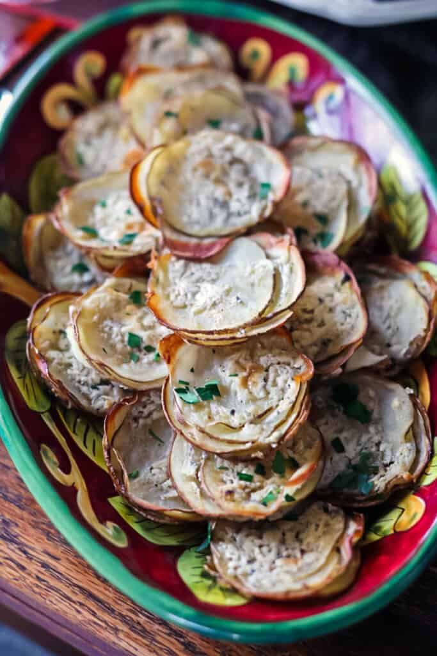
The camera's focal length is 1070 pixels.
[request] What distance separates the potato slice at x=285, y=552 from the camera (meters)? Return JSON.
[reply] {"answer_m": 0.399}
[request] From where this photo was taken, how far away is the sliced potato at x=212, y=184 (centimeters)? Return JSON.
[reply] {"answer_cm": 46.5}
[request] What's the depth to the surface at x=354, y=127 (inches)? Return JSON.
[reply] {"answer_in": 20.9}
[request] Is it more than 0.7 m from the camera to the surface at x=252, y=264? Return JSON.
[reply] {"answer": false}
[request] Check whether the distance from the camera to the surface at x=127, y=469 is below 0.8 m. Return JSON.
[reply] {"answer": true}
